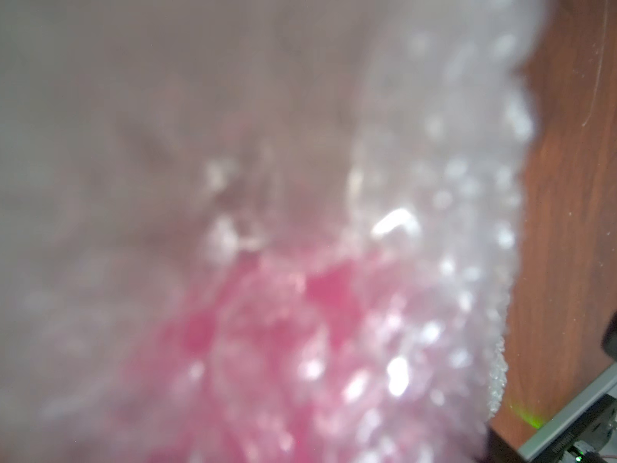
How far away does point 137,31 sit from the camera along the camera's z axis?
7.9cm

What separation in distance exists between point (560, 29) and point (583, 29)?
0.021m

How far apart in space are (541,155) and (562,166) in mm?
26

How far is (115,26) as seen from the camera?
0.077 m

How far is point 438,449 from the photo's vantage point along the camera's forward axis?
80mm

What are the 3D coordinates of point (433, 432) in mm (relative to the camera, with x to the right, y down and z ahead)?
(40, 60, 81)

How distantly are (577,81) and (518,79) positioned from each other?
0.176 ft

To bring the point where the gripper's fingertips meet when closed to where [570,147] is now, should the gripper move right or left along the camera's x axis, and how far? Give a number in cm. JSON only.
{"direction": "right", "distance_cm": 17.0}

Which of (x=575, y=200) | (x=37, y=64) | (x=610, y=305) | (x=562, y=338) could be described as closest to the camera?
(x=37, y=64)

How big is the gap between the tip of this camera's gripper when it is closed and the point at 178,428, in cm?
4.4

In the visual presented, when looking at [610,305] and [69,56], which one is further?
[610,305]

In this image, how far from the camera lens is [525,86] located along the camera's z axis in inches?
5.59

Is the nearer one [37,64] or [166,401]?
[37,64]

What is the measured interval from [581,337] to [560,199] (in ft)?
0.519

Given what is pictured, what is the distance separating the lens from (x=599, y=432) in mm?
277

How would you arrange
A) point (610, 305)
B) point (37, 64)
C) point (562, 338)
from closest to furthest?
point (37, 64), point (562, 338), point (610, 305)

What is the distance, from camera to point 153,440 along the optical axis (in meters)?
0.067

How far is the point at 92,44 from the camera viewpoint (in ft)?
0.249

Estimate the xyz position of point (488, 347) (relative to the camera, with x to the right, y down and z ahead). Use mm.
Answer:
(130, 78, 184)

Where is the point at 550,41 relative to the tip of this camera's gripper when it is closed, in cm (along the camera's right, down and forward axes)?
(13.0, -14.8, 4.7)

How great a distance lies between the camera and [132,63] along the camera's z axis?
0.267 ft

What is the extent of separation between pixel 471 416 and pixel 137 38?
28.1 centimetres

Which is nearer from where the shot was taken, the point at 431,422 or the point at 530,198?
the point at 431,422

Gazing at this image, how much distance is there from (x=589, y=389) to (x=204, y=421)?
397 millimetres

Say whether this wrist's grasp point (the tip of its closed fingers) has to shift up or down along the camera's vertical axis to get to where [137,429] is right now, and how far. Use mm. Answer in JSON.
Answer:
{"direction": "down", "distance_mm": 20}

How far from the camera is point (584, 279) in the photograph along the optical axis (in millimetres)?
219

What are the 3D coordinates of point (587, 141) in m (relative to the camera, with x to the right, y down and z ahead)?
(0.187, -0.057, 0.175)
